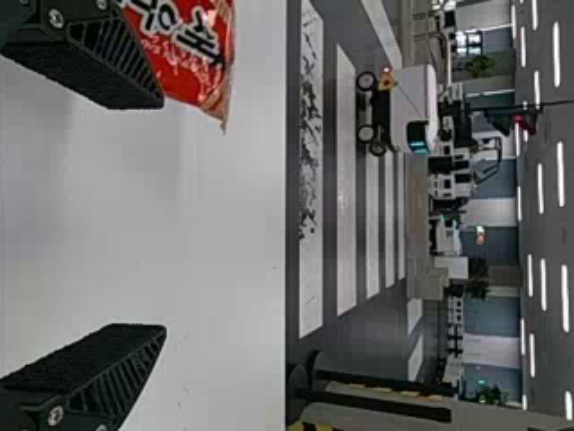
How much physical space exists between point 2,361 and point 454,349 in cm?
1378.5

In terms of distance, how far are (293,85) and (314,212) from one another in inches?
33.51

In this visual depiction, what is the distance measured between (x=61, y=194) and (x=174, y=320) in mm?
155

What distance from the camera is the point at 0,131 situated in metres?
0.240

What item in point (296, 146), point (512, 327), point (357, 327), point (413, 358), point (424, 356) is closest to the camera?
point (296, 146)

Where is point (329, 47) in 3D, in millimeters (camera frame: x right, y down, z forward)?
(331, -1309, 3009)

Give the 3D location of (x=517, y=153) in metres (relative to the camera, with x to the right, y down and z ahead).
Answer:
(6.989, -1.879, 11.385)

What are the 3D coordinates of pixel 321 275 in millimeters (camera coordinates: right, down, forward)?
(254, 432, 2795)

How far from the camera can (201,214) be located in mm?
406

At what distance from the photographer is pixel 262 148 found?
1.720 ft

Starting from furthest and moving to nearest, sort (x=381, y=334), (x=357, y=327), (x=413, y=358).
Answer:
(x=413, y=358) → (x=381, y=334) → (x=357, y=327)

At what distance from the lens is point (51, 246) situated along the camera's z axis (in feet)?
0.870

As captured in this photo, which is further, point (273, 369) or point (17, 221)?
point (273, 369)

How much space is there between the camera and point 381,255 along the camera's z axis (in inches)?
179.50

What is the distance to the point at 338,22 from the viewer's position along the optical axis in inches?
127.61

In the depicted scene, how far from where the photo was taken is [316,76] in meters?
2.749

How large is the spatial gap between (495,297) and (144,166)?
44.162 feet

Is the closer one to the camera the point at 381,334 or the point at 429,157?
the point at 381,334

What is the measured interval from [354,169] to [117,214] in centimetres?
337.6

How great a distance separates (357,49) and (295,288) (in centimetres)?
258.4

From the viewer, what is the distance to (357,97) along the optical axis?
12.425ft

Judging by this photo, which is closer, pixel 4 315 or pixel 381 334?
pixel 4 315

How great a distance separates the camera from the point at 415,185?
6851 mm
